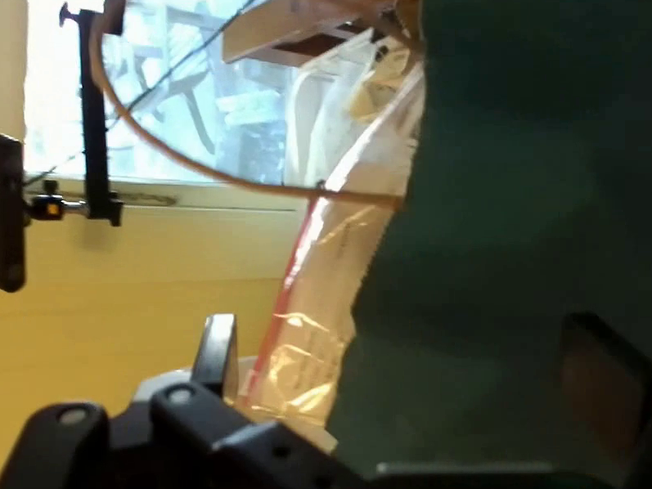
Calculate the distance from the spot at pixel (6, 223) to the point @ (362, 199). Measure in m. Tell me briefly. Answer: Around 0.489m, point to point.
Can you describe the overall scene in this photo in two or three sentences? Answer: A dark green, cloth-like surface fills much of the right side, next to a clear plastic bag with a red edge. On the left are a bright window, a yellowish surface and a black bracket-like fixture, with a thin brown cord-like loop curving across the upper part. Black gripper parts show along the bottom edge.
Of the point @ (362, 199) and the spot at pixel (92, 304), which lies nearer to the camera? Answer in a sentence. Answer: I'd say the point @ (362, 199).
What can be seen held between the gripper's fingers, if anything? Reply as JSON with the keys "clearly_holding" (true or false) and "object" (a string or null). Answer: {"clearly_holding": false, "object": null}
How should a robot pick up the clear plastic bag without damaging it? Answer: Pinch it gently by an edge and lift slowly, so the thin plastic doesn't tear.
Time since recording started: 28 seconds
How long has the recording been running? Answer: 28 seconds
